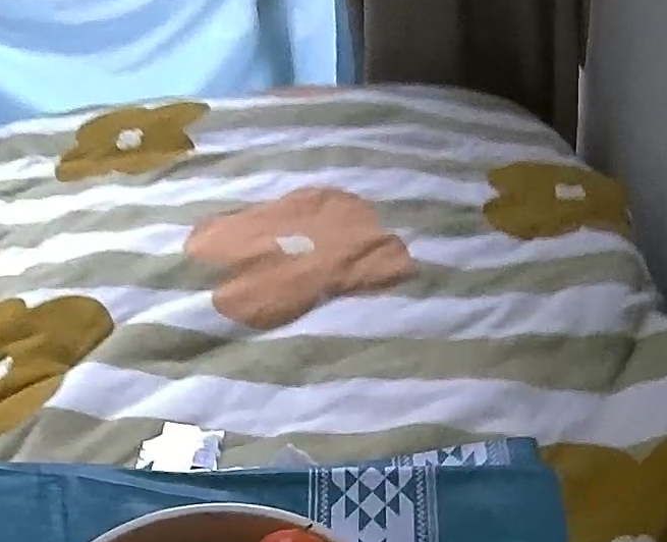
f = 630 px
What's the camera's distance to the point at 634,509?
491mm
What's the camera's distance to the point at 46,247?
864mm
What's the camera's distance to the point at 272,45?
1454mm
